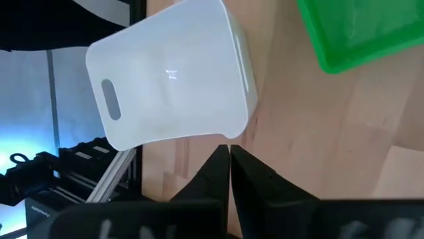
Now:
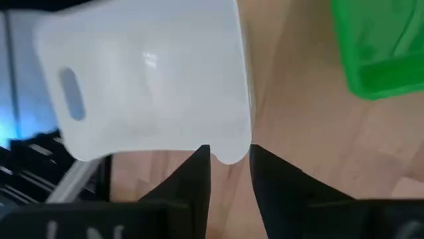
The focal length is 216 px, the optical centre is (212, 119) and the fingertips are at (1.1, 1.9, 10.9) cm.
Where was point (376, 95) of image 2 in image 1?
[338, 70]
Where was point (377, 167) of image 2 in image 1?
[368, 140]
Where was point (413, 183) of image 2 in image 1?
[403, 151]
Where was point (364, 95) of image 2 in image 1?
[330, 71]
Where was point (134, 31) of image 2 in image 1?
[156, 47]
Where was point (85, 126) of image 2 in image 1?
[120, 124]
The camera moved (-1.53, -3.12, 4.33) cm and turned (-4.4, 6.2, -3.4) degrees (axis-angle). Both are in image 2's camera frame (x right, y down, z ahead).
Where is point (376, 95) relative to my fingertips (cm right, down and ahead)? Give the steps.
Match in image 1: (338, 70)
Lens distortion: small
With the camera's turn undone = (338, 70) rotated by (4.4, -6.2, 3.4) degrees = (313, 62)
Shift in x = 313 - 376 = -63 px
Pixels from centre = 313 - 212 = 101 px
Depth = (focal length * move right - pixels from centre * move ahead) / shift = (216 * (-1.53) - 101 * 4.33) / (-63) = (-330.48 - 437.33) / (-63) = -767.81 / (-63) = 12.2 cm
Right of the camera = (x - centre x) * depth / focal length = (376 - 212) * 12.2 / 216 = 9.3 cm
Down from the camera = (y - centre y) * depth / focal length = (95 - 119) * 12.2 / 216 = -1.4 cm
Offset = (right, down, depth) - fingertips = (9.3, -1.4, 12.2) - (1.1, 1.9, 10.9) = (8.2, -3.3, 1.3) cm
Between the fingers? no
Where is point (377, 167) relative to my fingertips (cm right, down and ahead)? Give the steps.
Match in image 1: (368, 140)
Lens distortion: small
With the camera's turn undone = (368, 140) rotated by (4.4, -6.2, 3.4) degrees = (333, 130)
Shift in x = 333 - 377 = -44 px
Pixels from centre = 333 - 212 = 121 px
Depth = (focal length * move right - pixels from centre * move ahead) / shift = (216 * (-1.53) - 121 * 4.33) / (-44) = (-330.48 - 523.93) / (-44) = -854.41 / (-44) = 19.4 cm
Right of the camera: about 15.1 cm
Down from the camera: about 4.4 cm
Offset = (right, down, depth) - fingertips = (15.1, 4.4, 19.4) - (1.1, 1.9, 10.9) = (14.0, 2.5, 8.5) cm
Between the fingers? no
